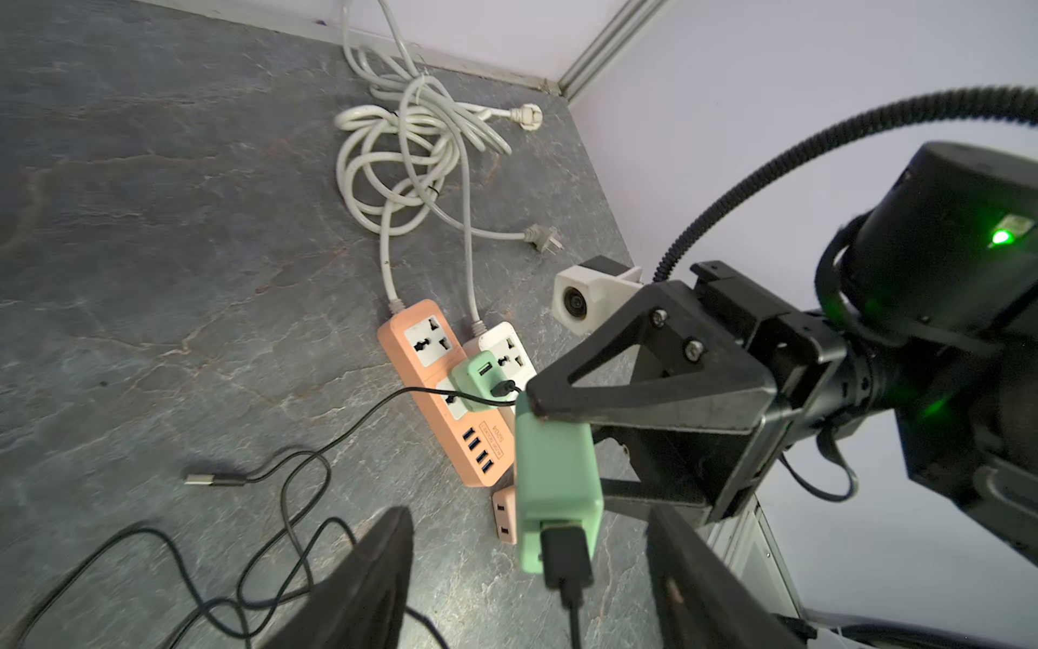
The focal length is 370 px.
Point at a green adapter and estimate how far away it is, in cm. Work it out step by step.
Location: (557, 467)
Endpoints: (515, 484), (599, 481)
Span in the image = √((599 − 515)² + (484 − 481)²) = 84 px
Actual span ≈ 2.5 cm
Distance from the camera = focal length × actual span / span in the image = 370 × 2.5 / 84 = 11.0 cm
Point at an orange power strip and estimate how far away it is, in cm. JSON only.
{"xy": [416, 336], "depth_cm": 30.7}
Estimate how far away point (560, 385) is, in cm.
12.0
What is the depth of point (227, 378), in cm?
24.6
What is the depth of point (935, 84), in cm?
41.3
